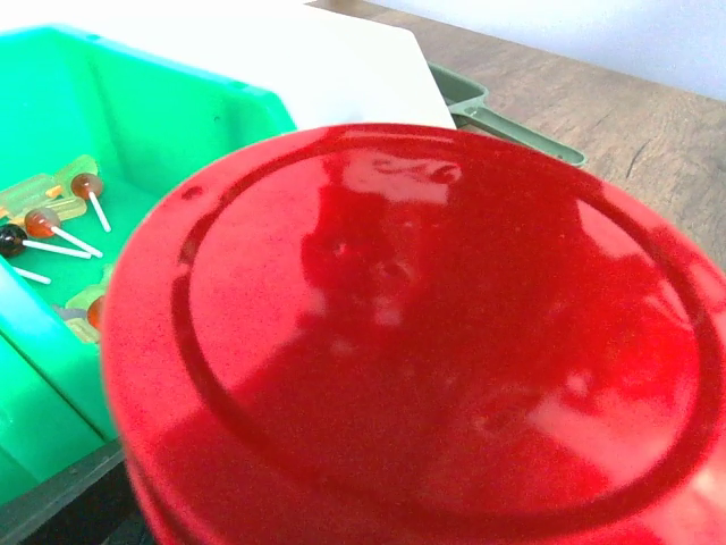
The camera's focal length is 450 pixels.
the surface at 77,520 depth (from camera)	60 mm
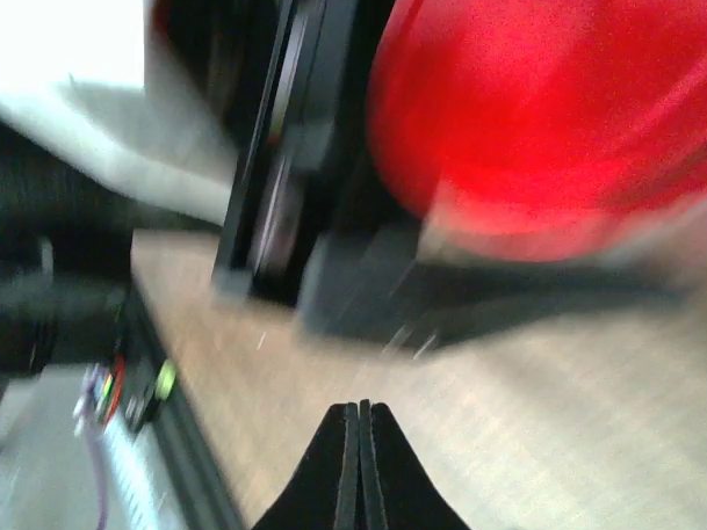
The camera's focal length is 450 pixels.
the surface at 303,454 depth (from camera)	69 mm
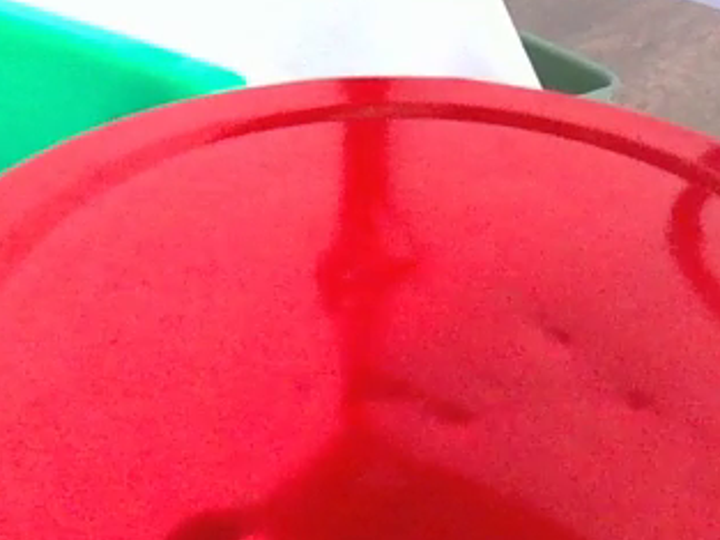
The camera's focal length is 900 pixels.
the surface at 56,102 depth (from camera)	202 mm
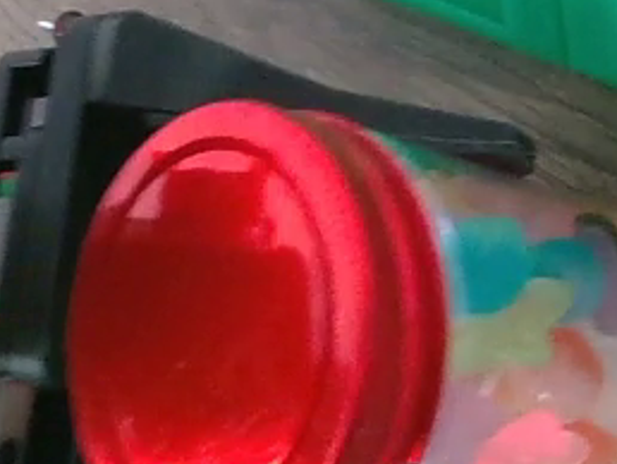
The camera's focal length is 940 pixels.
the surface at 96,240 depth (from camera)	145 mm
